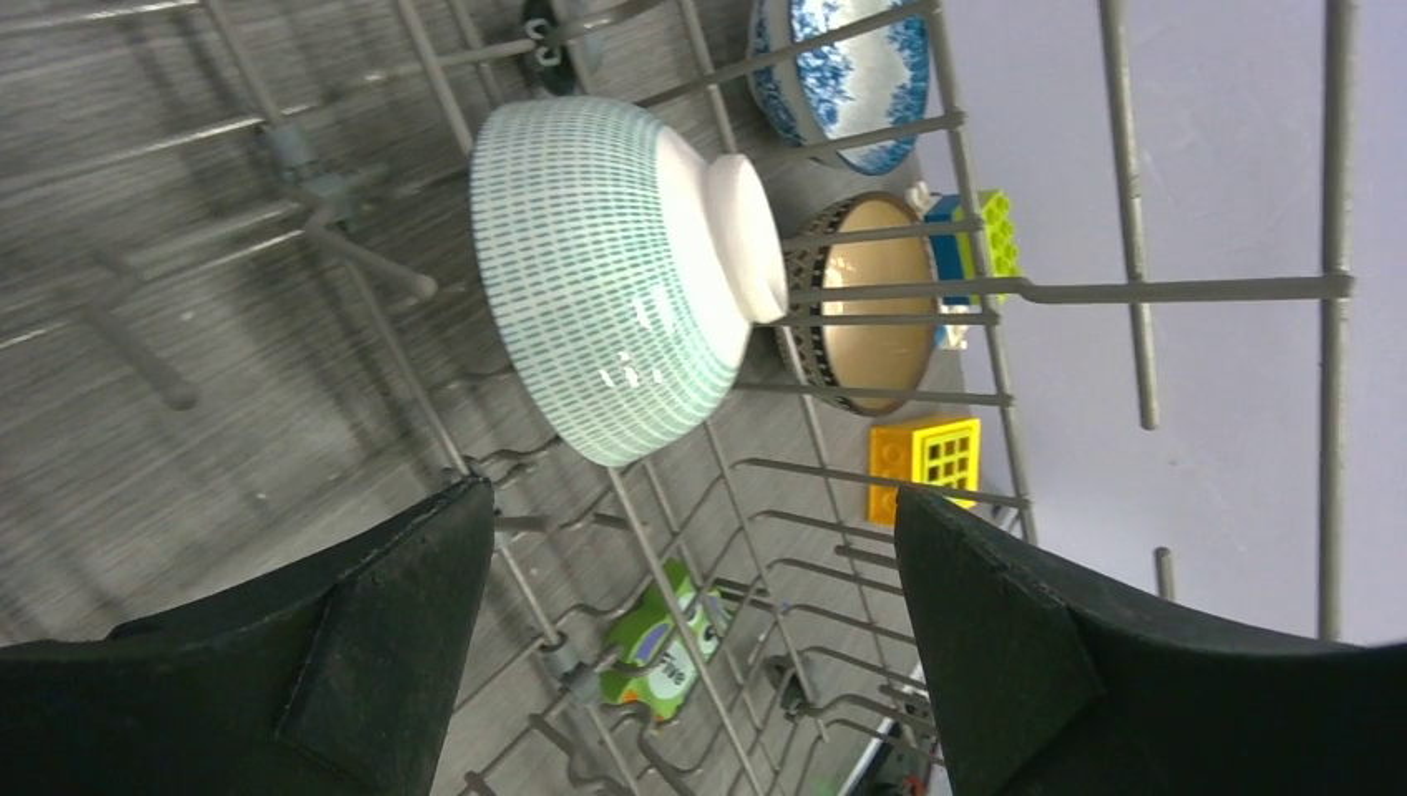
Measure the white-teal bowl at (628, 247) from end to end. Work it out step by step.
Real size ≈ 9.4 cm
Opposite edges: (586, 99), (678, 436)
Apparent size = √((678 - 586)² + (436 - 99)²) = 349 px
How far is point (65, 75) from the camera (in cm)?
18.1
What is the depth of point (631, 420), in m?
0.19
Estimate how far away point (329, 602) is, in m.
0.08
